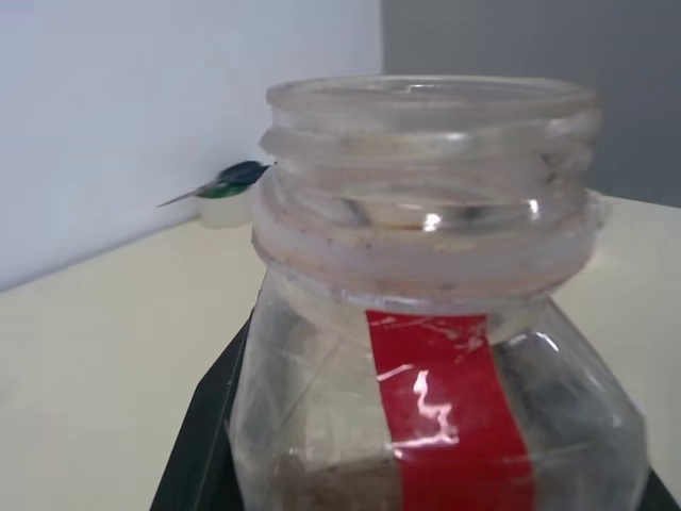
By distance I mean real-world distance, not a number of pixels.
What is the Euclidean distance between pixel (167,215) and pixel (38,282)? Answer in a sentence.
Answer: The distance separating pixel (167,215) and pixel (38,282) is roughly 17.8 cm.
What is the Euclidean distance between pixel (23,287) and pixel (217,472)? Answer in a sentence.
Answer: The distance separating pixel (23,287) and pixel (217,472) is roughly 53.7 cm.
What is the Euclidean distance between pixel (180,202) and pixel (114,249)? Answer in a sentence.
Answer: The distance separating pixel (180,202) and pixel (114,249) is roughly 10.9 cm.
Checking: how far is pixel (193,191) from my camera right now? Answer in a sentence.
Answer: Pixel (193,191) lies at roughly 60.2 cm from the camera.
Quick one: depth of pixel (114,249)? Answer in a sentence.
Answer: Relative to the camera, pixel (114,249) sits at a depth of 54.7 cm.
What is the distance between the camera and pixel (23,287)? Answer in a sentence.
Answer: The range from the camera to pixel (23,287) is 46.9 cm.
